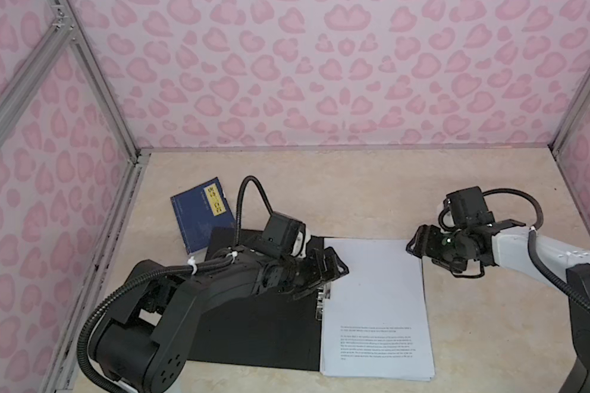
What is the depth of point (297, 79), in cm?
110.6
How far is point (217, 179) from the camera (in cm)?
113.5
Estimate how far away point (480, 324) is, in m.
0.913
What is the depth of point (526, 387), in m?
0.839
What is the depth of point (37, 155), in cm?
88.3
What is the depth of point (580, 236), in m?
1.054
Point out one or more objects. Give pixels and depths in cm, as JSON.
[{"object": "red folder black inside", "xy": [289, 334], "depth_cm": 89.2}]
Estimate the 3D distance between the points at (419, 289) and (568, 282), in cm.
44.8
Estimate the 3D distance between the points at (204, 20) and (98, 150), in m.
0.431
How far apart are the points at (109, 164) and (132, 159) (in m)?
0.090
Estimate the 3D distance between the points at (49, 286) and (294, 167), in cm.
61.9
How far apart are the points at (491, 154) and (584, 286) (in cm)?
77.2
